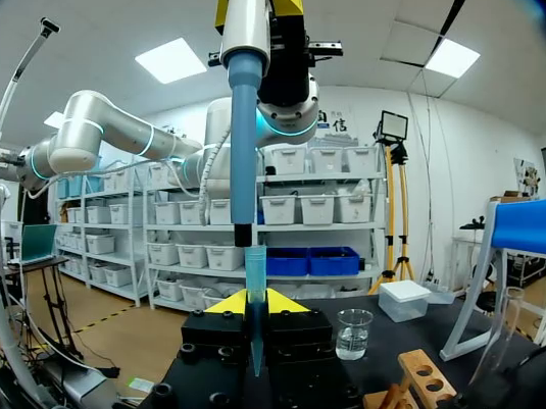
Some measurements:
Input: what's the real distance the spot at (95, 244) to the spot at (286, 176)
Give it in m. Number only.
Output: 2.589
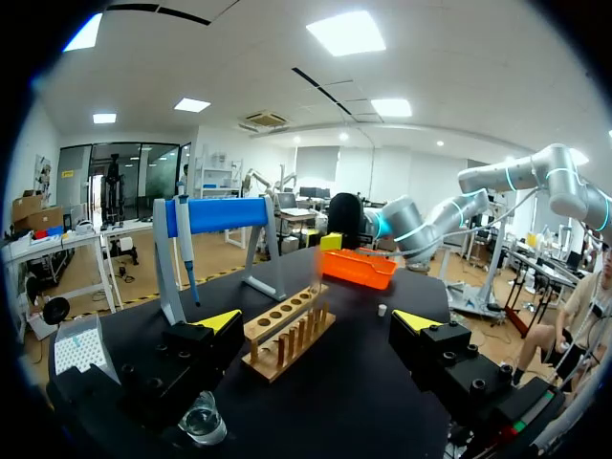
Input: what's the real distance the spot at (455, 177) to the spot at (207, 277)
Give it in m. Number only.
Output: 5.569
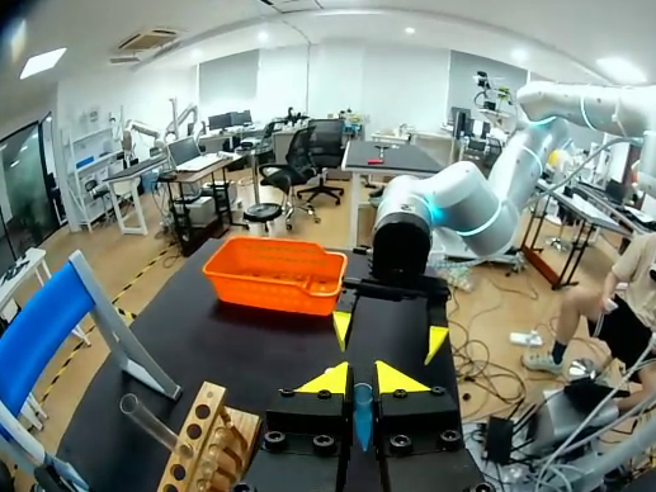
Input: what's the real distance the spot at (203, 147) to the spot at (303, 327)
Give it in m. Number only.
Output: 5.423
